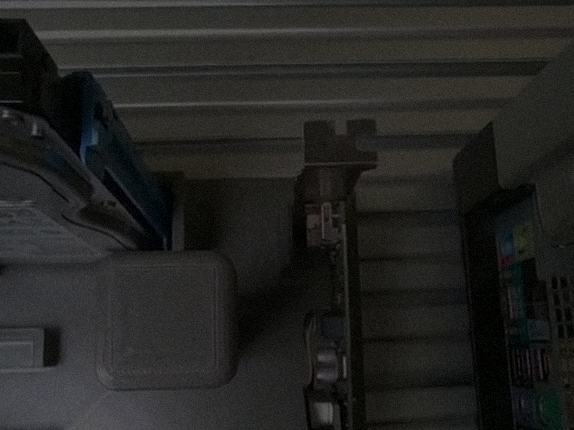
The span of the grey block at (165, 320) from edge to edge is 1.1 in.
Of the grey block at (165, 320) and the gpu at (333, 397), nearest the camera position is the grey block.
